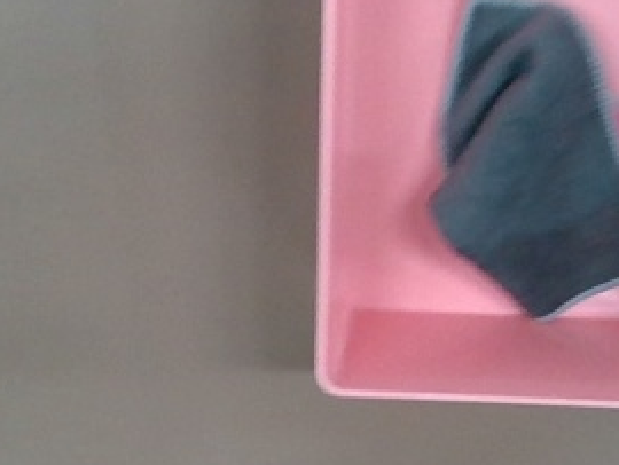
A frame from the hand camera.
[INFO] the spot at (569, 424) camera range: 59.6 cm.
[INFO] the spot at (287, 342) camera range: 58.9 cm.
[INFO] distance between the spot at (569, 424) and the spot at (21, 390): 37.9 cm.
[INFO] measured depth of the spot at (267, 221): 56.4 cm.
